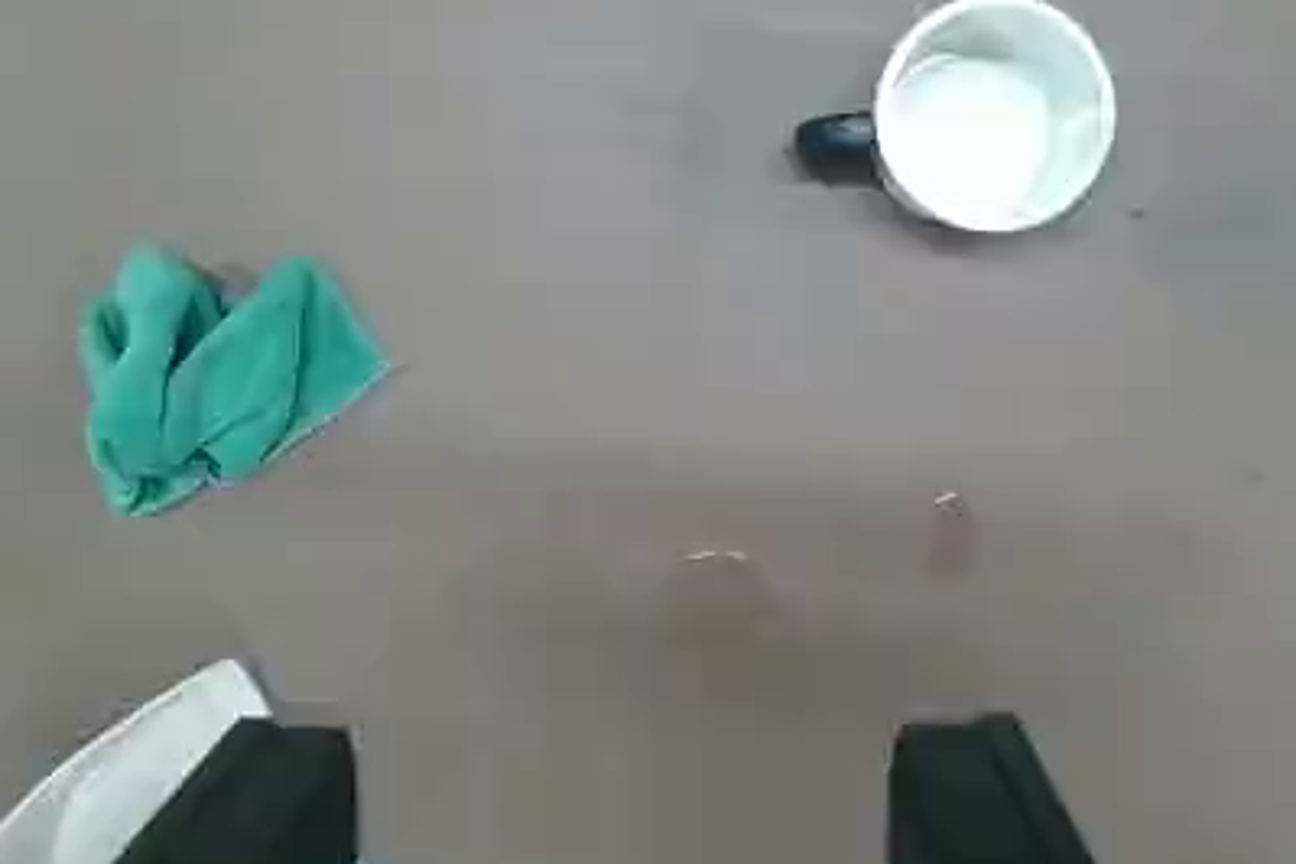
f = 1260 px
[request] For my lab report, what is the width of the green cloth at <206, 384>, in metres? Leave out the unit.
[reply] 0.125
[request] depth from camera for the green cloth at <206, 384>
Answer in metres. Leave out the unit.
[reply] 0.566
